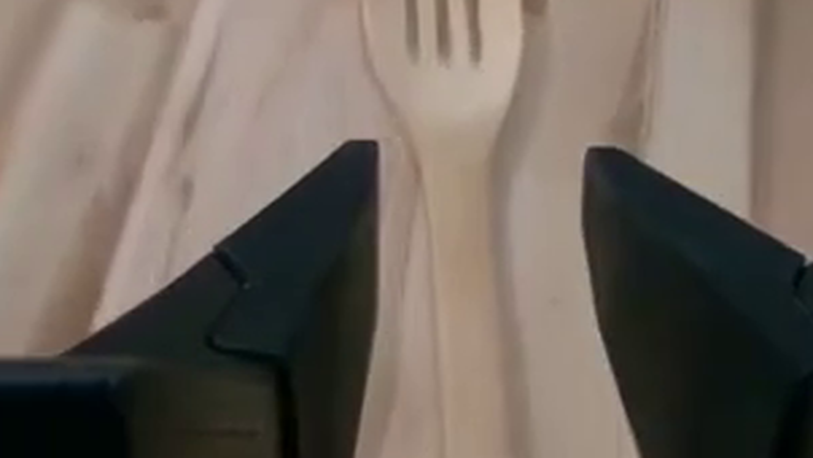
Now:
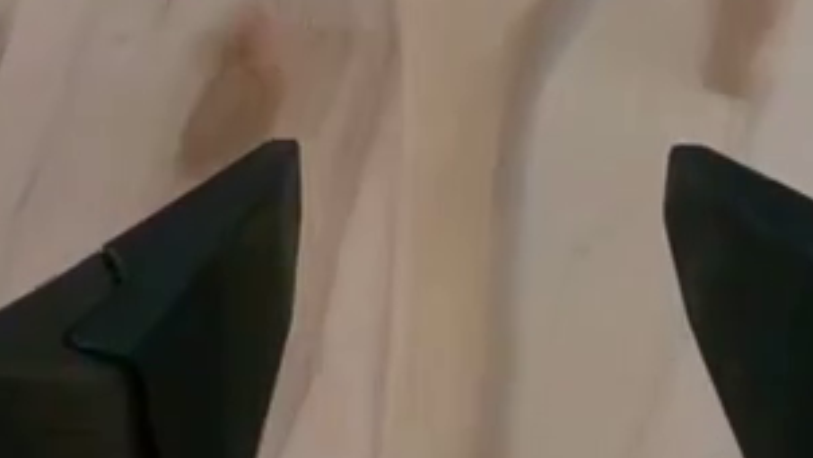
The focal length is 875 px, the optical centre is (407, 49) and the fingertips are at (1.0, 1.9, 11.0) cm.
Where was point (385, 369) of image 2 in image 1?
[440, 385]
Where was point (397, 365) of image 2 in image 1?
[447, 382]
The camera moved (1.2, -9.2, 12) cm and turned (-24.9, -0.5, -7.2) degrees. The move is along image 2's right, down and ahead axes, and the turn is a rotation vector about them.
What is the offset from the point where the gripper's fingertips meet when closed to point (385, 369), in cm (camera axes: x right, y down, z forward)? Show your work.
Same point in image 1: (440, 385)
Lens distortion: small
With the camera's turn undone = (440, 385) rotated by (24.9, 0.5, 7.2) degrees = (429, -8)
Shift in y = -8 - 369 = -377 px
Pixels from centre = -8 - 49 = -57 px
Depth = (focal length × move down - pixels from centre × move ahead) / shift = (875 × (-9.2) - (-57) × 12) / (-377) = (-8050 - (-684)) / (-377) = -7366 / (-377) = 19.5 cm
Right of the camera = (x - centre x) × depth / focal length = (385 - 407) × 19.5 / 875 = -0.5 cm
Down from the camera = (y - centre y) × depth / focal length = (369 - 49) × 19.5 / 875 = 7.1 cm
Offset = (right, down, depth) - fingertips = (-0.5, 7.1, 19.5) - (1.0, 1.9, 11.0) = (-1.5, 5.2, 8.5) cm
If I closed now, would that point be between the fingertips? no
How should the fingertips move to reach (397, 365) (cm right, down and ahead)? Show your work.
Same point in image 1: (447, 382)
Lens distortion: small
With the camera's turn undone = (447, 382) rotated by (24.9, 0.5, 7.2) degrees = (436, -10)
Shift in y = -10 - 365 = -375 px
Pixels from centre = -10 - 49 = -59 px
Depth = (focal length × move down - pixels from centre × move ahead) / shift = (875 × (-9.2) - (-59) × 12) / (-375) = (-8050 - (-708)) / (-375) = -7342 / (-375) = 19.6 cm
Right of the camera = (x - centre x) × depth / focal length = (397 - 407) × 19.6 / 875 = -0.2 cm
Down from the camera = (y - centre y) × depth / focal length = (365 - 49) × 19.6 / 875 = 7.1 cm
Offset = (right, down, depth) - fingertips = (-0.2, 7.1, 19.6) - (1.0, 1.9, 11.0) = (-1.2, 5.2, 8.6) cm
If I closed now, would that point be between the fingertips? no
